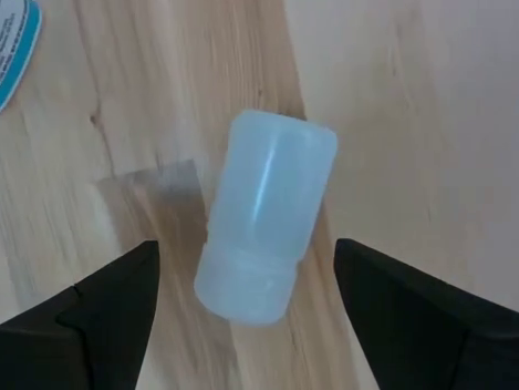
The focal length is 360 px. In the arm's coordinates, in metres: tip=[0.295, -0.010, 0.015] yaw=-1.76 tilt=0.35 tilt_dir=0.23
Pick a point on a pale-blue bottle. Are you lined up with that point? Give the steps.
Pale-blue bottle: pixel (266, 217)
Spot straight below the gripper: (246, 256)
Gap right in the image ≈ 0.006 m
Gap up in the image ≈ 0.012 m
Image right, in the arm's axes = (cos(yaw), sin(yaw)) = (cos(-1.76), sin(-1.76)) = (-0.188, -0.982)
Image up, in the arm's axes = (-sin(yaw), cos(yaw)) = (0.982, -0.188)
Move = gap right × image right + gap up × image up = 0.006 × (-0.188, -0.982) + 0.012 × (0.982, -0.188) = (0.011, -0.008) m
New position = tip + move = (0.295, -0.010) + (0.011, -0.008) = (0.306, -0.018) m
Length of the move = √(0.011² + (-0.008)²) = 0.014 m
Lined up (within 0.02 m)? 0.014 < 0.02, so yes
